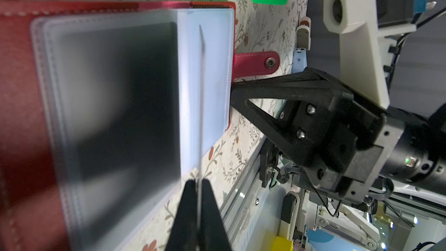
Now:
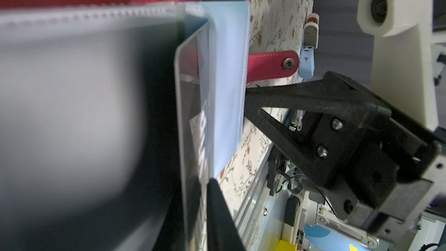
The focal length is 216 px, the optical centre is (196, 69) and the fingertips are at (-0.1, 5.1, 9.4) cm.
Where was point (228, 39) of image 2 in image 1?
[213, 38]
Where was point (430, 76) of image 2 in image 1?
[379, 63]
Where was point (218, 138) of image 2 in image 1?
[206, 122]
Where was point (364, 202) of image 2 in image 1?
[332, 169]
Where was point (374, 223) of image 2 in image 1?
[341, 185]
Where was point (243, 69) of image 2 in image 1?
[228, 63]
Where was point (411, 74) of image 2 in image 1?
[366, 64]
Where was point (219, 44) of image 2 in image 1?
[206, 42]
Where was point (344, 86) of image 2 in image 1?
[316, 77]
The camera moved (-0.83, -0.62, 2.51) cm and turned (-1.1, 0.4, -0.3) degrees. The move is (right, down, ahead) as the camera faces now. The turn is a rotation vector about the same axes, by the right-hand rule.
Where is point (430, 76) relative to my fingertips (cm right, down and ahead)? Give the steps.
In image 1: (379, 63)
Lens distortion: small
Corrected for the turn = (379, 63) rotated by (1.1, -0.4, 0.3) degrees = (377, 60)
Parallax in x = 377 - 430 = -53 px
Pixels from centre = 377 - 196 = 181 px
Depth = (focal length · move right - pixels from centre · move ahead) / parallax = (216 · (-0.83) - 181 · 2.51) / (-53) = (-179.28 - 454.31) / (-53) = -633.59 / (-53) = 12.0 cm
Right of the camera = (x - centre x) · depth / focal length = (430 - 196) · 12.0 / 216 = 13.0 cm
Down from the camera = (y - centre y) · depth / focal length = (76 - 69) · 12.0 / 216 = 0.4 cm
Offset = (right, down, depth) - fingertips = (13.0, 0.4, 12.0) - (-0.1, 5.1, 9.4) = (13.1, -4.7, 2.6) cm
Would the fingertips close on that exact spot? no
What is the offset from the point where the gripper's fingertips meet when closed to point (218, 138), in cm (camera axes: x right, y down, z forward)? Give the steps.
In image 1: (206, 122)
Lens distortion: small
Corrected for the turn = (206, 122) rotated by (1.1, -0.4, 0.3) degrees = (204, 118)
Parallax in y = 118 - 138 = -20 px
Pixels from centre = 118 - 69 = 49 px
Depth = (focal length · move down - pixels from centre · move ahead) / parallax = (216 · (-0.62) - 49 · 2.51) / (-20) = (-133.92 - 122.99) / (-20) = -256.91 / (-20) = 12.8 cm
Right of the camera ≈ 1.3 cm
Down from the camera ≈ 3.9 cm
Offset = (right, down, depth) - fingertips = (1.3, 3.9, 12.8) - (-0.1, 5.1, 9.4) = (1.4, -1.2, 3.4) cm
Would the fingertips close on that exact spot? no
